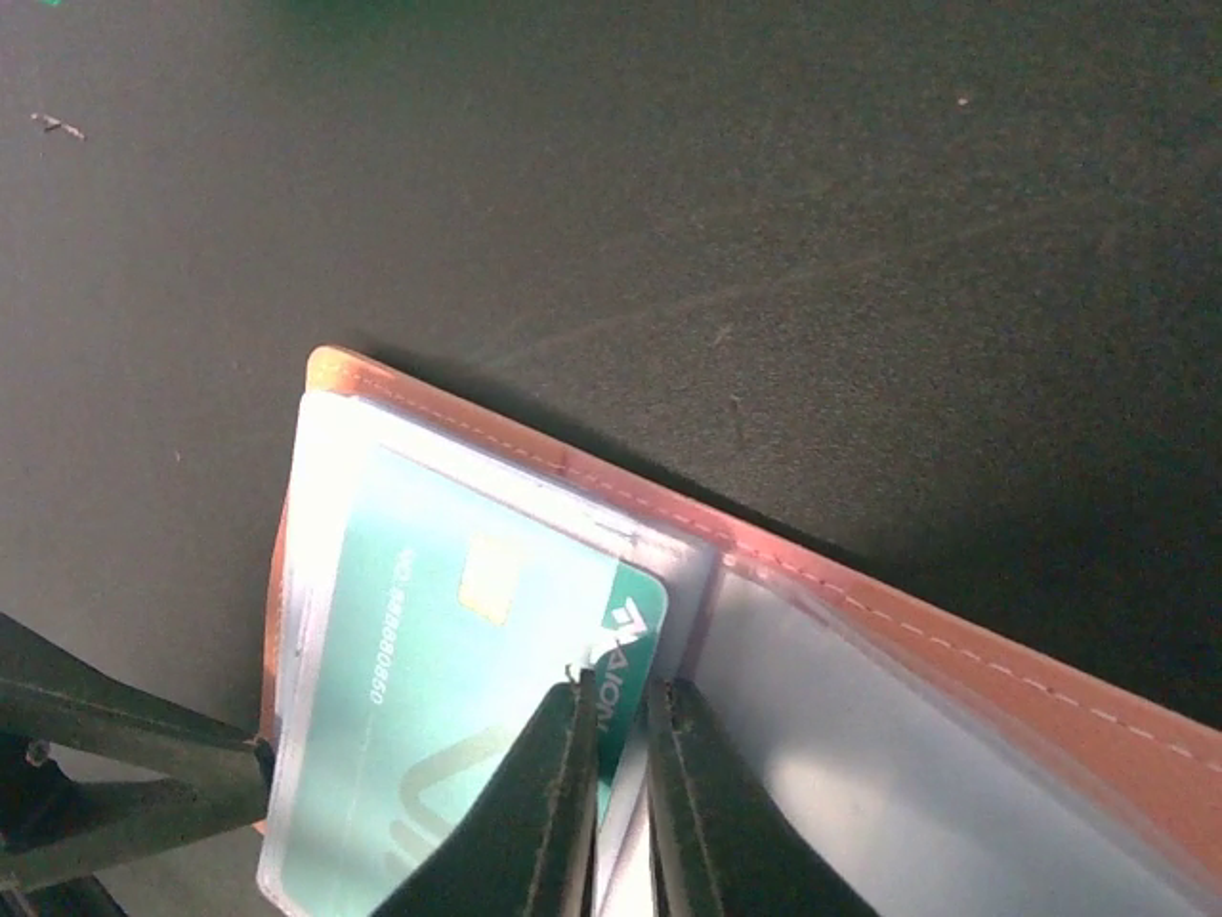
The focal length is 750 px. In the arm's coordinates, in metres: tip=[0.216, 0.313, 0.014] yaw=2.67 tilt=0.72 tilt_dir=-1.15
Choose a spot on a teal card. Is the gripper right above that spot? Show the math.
Teal card: at (468, 602)
Where the gripper would land: (624, 721)
Offset right in the picture ≈ -0.022 m
Offset up in the picture ≈ 0.013 m
Picture right, in the arm's axes = (cos(yaw), sin(yaw)) = (cos(2.67), sin(2.67)) = (-0.891, 0.454)
Picture up, in the arm's axes = (-sin(yaw), cos(yaw)) = (-0.454, -0.891)
Move = offset right * picture right + offset up * picture up = -0.022 * (-0.891, 0.454) + 0.013 * (-0.454, -0.891) = (0.014, -0.022) m
New position = tip + move = (0.216, 0.313) + (0.014, -0.022) = (0.230, 0.291) m
Distance to move = sqrt(0.014^2 + (-0.022)^2) = 0.026 m
Lined up (within 0.02 m)? 0.026 >= 0.02, so no
